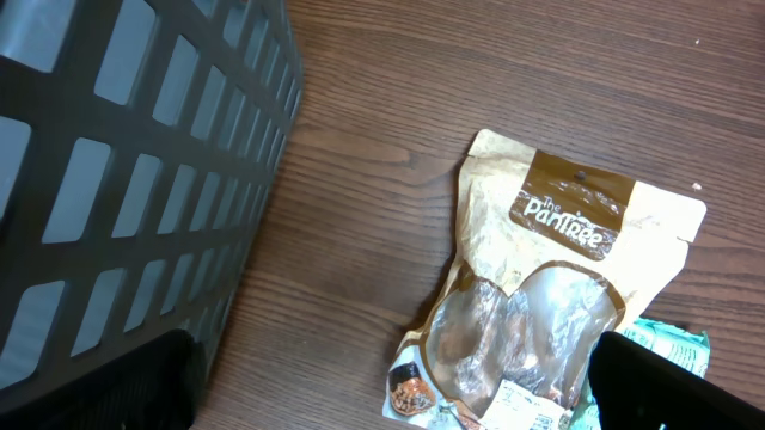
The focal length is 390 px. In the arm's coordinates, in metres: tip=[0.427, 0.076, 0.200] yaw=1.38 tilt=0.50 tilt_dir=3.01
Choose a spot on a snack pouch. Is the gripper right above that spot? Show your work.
Snack pouch: pixel (684, 346)
Where the gripper would land: (390, 272)
Offset right in the image ≈ 0.202 m
Offset up in the image ≈ -0.048 m
Image right, in the arm's axes = (cos(yaw), sin(yaw)) = (cos(1.38), sin(1.38)) = (0.190, 0.982)
Image up, in the arm's axes = (-sin(yaw), cos(yaw)) = (-0.982, 0.190)
Move = offset right × image right + offset up × image up = 0.202 × (0.190, 0.982) + (-0.048) × (-0.982, 0.190) = (0.086, 0.189) m
Target = tip + move = (0.427, 0.076) + (0.086, 0.189) = (0.513, 0.265) m
Distance to move = √(0.086² + 0.189²) = 0.208 m
Lined up (within 0.02 m)? 0.208 ≥ 0.02, so no
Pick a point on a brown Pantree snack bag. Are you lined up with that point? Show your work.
Brown Pantree snack bag: pixel (575, 234)
Where the gripper would land: (390, 272)
Offset right in the image ≈ 0.126 m
Offset up in the image ≈ 0.029 m
Image right, in the arm's axes = (cos(yaw), sin(yaw)) = (cos(1.38), sin(1.38)) = (0.190, 0.982)
Image up, in the arm's axes = (-sin(yaw), cos(yaw)) = (-0.982, 0.190)
Move = offset right × image right + offset up × image up = 0.126 × (0.190, 0.982) + 0.029 × (-0.982, 0.190) = (-0.005, 0.129) m
Target = tip + move = (0.427, 0.076) + (-0.005, 0.129) = (0.422, 0.205) m
Distance to move = √((-0.005)² + 0.129²) = 0.129 m
Lined up (within 0.02 m)? 0.129 ≥ 0.02, so no
